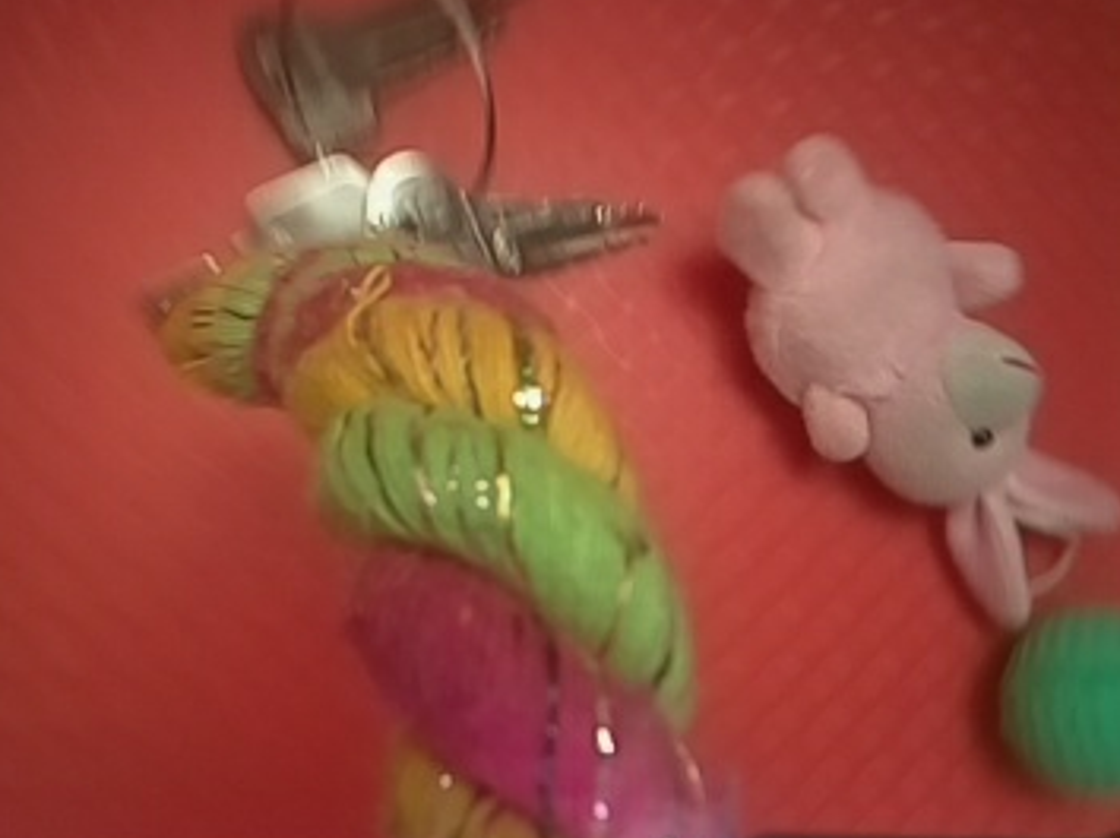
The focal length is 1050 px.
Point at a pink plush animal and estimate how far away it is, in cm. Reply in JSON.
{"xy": [862, 327], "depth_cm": 19.4}
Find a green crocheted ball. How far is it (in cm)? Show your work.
Position in the image: (1108, 687)
Opposite edges: (1104, 608), (1104, 795)
Size in pixels = 795 − 608 = 187 px
Physical size ≈ 3.8 cm
Depth = focal length × physical size ÷ size in pixels = 1050 × 3.8 ÷ 187 = 21.3 cm
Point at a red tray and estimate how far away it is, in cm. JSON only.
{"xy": [4, 596], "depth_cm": 19.1}
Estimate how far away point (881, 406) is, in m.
0.198
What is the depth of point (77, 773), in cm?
19.5
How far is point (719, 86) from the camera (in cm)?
20.9
